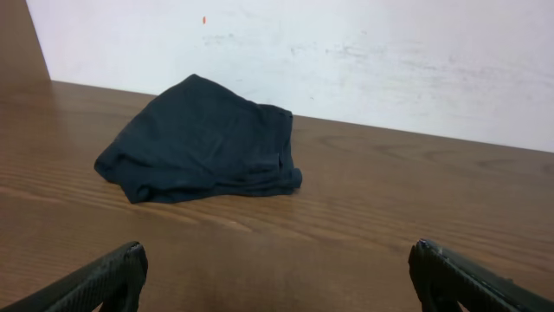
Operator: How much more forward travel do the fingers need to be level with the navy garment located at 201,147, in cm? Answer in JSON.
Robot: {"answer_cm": 29.7}
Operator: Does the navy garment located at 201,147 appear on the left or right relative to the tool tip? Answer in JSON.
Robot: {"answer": "left"}
